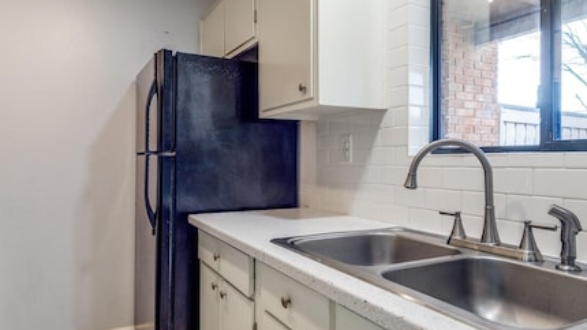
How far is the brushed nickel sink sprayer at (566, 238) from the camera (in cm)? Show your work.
Endpoints: (563, 207), (573, 272)
Real span ≈ 16.8 cm
Apparent span = √((573 − 563)² + (272 − 207)²) = 66 px
Focal length ≈ 410 px
Depth = focal length × real span ÷ apparent span = 410 × 16.8 ÷ 66 = 104.4 cm
